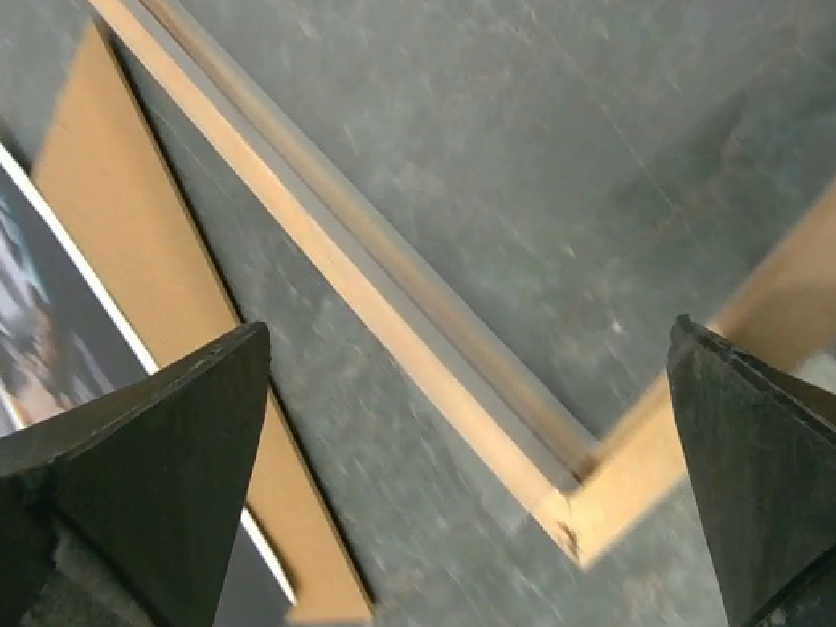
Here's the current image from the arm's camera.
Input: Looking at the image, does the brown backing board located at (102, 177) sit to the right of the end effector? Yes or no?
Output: no
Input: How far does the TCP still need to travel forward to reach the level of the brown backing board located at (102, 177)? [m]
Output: 0.181 meters
